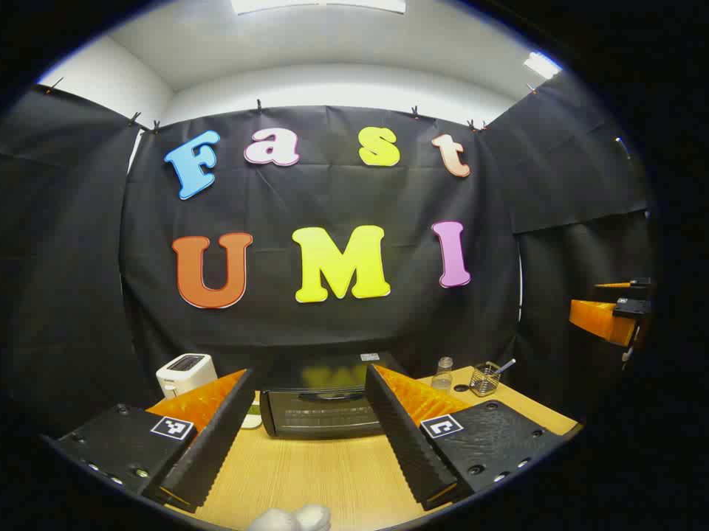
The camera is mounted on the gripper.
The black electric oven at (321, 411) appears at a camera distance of 38 cm.
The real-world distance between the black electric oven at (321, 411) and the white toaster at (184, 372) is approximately 37 cm.
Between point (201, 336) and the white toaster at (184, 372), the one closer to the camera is the white toaster at (184, 372).
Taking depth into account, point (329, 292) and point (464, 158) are 92 cm apart.
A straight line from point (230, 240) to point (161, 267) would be 29 cm long.
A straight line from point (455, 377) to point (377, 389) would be 73 cm long.
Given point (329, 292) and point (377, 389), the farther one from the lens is point (329, 292).
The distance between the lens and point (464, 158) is 91 cm.
